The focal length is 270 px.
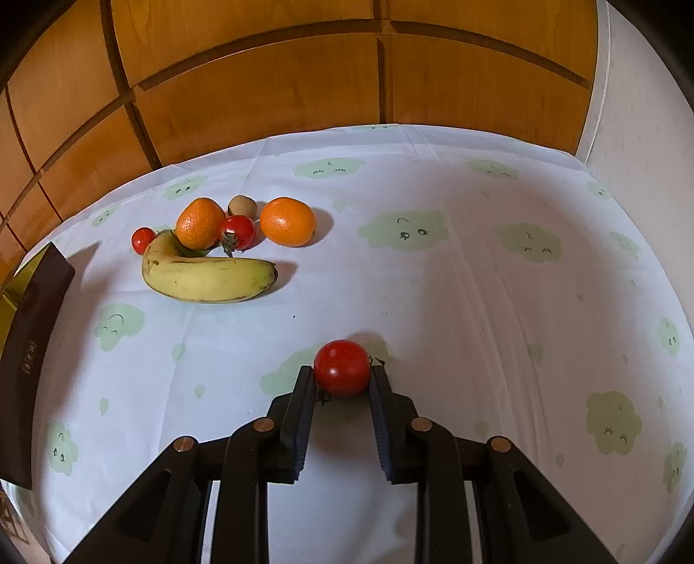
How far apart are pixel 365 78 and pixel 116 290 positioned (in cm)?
38.1

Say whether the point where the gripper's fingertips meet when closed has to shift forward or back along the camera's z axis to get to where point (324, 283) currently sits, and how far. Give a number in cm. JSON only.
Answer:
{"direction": "forward", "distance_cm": 3.3}

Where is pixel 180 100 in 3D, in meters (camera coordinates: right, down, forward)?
(-0.238, -0.299, 0.252)

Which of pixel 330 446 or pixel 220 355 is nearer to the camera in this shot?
pixel 330 446

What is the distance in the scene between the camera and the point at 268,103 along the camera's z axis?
28.4cm

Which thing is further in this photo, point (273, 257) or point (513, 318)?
point (273, 257)

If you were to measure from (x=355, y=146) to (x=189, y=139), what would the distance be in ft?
0.88

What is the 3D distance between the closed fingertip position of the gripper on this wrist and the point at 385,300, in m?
0.05

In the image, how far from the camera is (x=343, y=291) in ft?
0.52

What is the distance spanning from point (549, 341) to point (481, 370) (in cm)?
5.6

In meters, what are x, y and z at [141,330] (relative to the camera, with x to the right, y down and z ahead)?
(-0.145, 0.020, 0.153)

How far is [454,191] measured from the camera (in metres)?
0.21

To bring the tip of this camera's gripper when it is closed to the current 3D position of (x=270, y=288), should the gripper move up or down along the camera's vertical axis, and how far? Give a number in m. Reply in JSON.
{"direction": "up", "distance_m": 0.046}

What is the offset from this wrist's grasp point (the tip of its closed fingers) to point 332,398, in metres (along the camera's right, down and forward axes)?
(-0.005, 0.009, -0.006)

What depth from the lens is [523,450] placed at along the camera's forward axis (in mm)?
94

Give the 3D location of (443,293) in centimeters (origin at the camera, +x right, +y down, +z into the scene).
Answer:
(6.1, -0.6, 15.2)

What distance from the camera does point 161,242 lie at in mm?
171

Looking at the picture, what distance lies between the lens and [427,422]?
0.08m

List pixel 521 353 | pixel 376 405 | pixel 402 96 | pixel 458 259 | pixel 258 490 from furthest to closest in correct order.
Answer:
pixel 402 96 → pixel 458 259 → pixel 521 353 → pixel 376 405 → pixel 258 490

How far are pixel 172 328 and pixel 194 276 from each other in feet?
0.14

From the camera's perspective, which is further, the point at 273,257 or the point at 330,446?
the point at 273,257

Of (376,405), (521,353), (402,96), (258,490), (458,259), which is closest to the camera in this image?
(258,490)

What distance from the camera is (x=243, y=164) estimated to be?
0.27 m

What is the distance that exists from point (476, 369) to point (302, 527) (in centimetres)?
11.5

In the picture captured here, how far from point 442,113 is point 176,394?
0.44 meters

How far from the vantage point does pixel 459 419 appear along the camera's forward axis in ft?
0.36

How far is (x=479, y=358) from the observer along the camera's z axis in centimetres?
12.6
